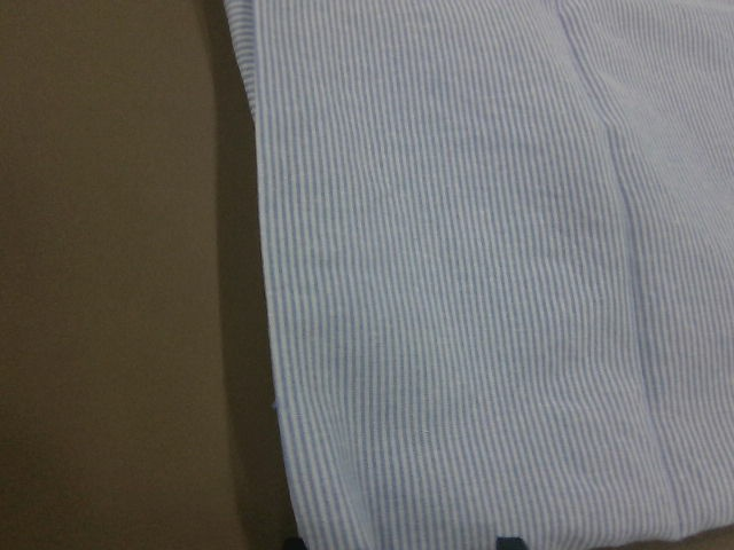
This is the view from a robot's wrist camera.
Operator: How far from the camera would you say point (484, 195) is?
A) 187 mm
B) 306 mm
Robot: A) 187 mm
Operator: How far from the camera would you say point (395, 380) is?
A) 20 mm
B) 162 mm
C) 80 mm
D) 40 mm
Robot: B) 162 mm
Operator: How far from the camera would you say point (244, 169) is?
A) 346 mm
B) 1289 mm
C) 180 mm
D) 668 mm
Robot: C) 180 mm
